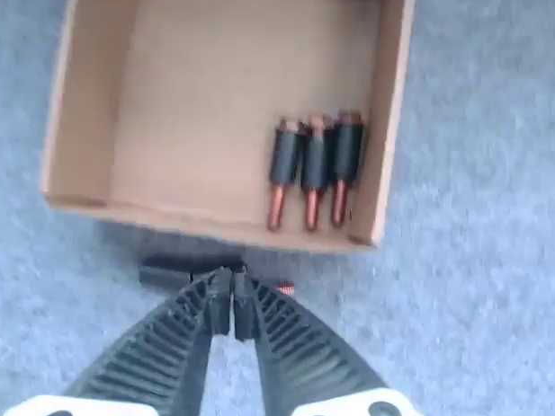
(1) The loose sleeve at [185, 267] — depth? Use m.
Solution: 0.290 m
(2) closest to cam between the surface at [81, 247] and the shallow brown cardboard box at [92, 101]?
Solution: The shallow brown cardboard box at [92, 101]
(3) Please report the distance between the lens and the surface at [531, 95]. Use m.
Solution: 0.264 m
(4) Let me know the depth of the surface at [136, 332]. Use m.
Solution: 0.094 m
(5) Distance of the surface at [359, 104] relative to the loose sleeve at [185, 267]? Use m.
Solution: 0.166 m
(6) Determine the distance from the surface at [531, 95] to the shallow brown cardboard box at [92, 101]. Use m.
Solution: 0.283 m
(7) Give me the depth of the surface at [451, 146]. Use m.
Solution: 0.268 m
